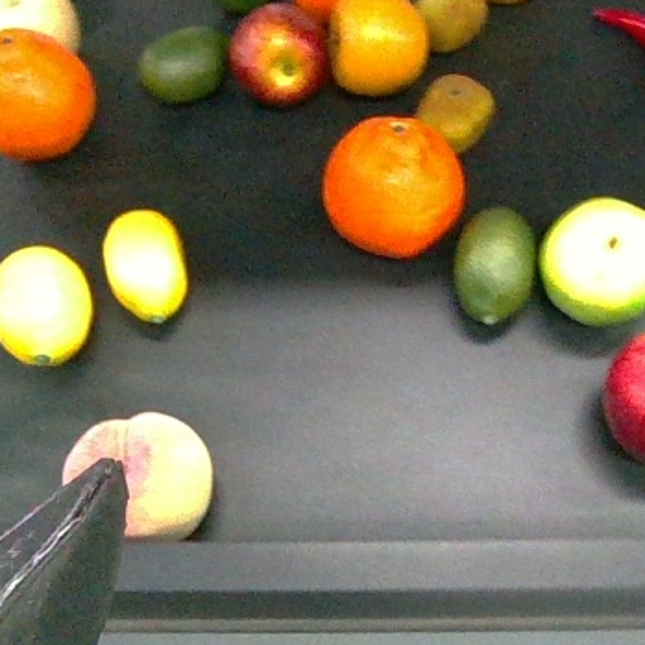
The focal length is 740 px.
* **the lemon left-right offset:** left: 21.7 cm
* **measured depth of the smaller oval yellow fruit:** 50.1 cm
* **the pale peach side relative to gripper (left/right):** left
* **the smaller oval yellow fruit L-R distance from jaws:** left: 15.5 cm
